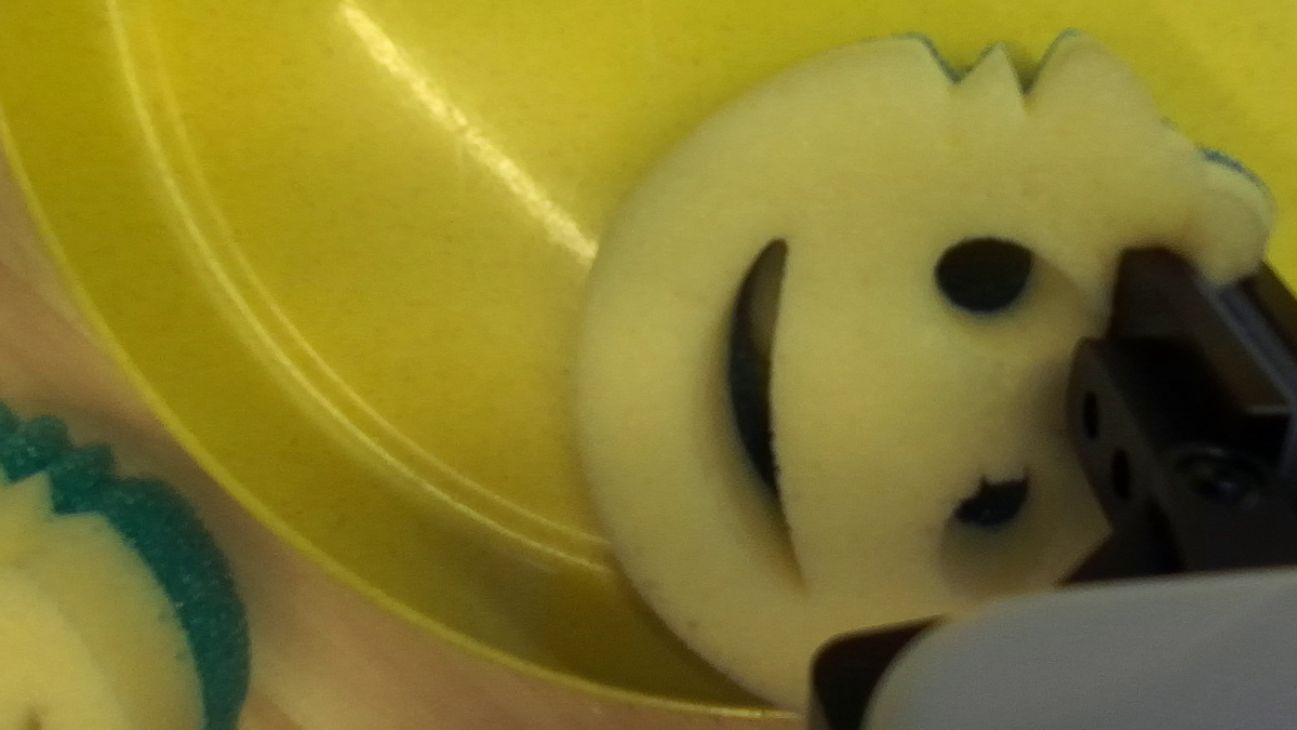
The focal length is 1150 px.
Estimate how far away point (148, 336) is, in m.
0.195
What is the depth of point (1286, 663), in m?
0.072
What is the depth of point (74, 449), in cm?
22.2
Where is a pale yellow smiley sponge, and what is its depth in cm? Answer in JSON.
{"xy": [853, 275], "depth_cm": 16.4}
